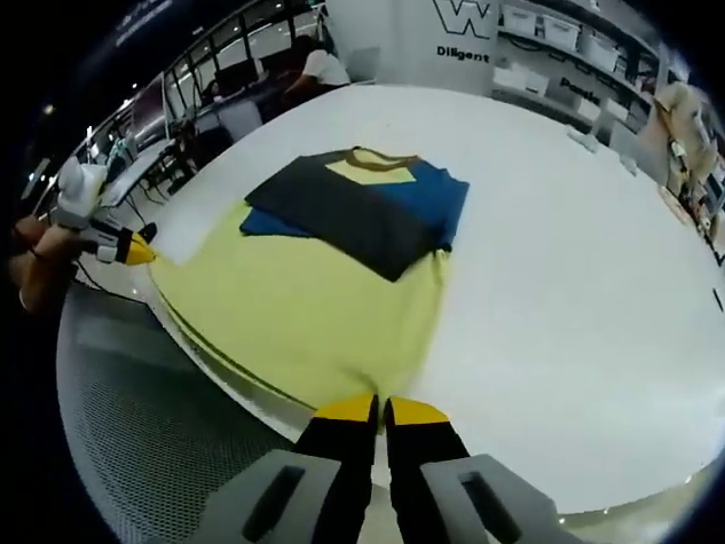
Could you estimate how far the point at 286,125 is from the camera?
2.044 ft

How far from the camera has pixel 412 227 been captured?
284 millimetres

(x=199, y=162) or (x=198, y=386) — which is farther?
(x=199, y=162)

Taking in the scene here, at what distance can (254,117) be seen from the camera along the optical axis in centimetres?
170.7

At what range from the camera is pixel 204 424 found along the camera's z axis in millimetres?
173

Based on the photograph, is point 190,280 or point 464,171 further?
point 464,171

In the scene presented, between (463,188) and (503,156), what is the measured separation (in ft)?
0.626

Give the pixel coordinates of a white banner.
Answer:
[456,32]

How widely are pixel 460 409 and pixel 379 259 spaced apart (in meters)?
0.171

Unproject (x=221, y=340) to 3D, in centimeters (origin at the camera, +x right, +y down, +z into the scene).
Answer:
(-14.6, 6.8, 21.2)

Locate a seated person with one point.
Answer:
[313,66]

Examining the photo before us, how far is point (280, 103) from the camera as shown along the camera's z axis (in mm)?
1773

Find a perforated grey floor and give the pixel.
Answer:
(147, 433)

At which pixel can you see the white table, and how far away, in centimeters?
(570, 273), 22.1 centimeters

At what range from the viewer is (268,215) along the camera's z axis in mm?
336

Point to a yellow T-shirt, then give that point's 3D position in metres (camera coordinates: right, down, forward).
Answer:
(307, 307), at (-0.054, 0.035, 0.233)

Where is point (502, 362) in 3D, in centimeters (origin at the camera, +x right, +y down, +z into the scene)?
(12.5, 8.1, 18.1)

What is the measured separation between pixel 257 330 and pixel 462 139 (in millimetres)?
522

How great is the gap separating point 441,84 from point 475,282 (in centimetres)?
265.6

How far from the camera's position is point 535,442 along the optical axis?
0.129 meters

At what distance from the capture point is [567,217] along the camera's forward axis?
0.278 meters

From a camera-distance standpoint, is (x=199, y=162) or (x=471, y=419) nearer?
(x=471, y=419)
